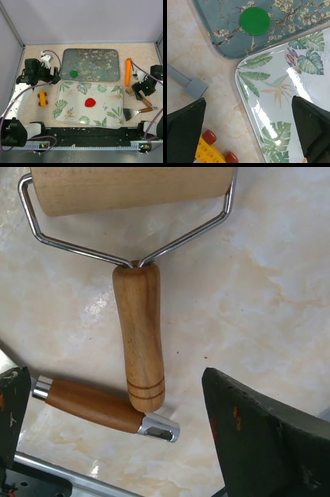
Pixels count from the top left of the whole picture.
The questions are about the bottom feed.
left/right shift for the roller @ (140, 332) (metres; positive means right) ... 0.017
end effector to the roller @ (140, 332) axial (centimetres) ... 4.6
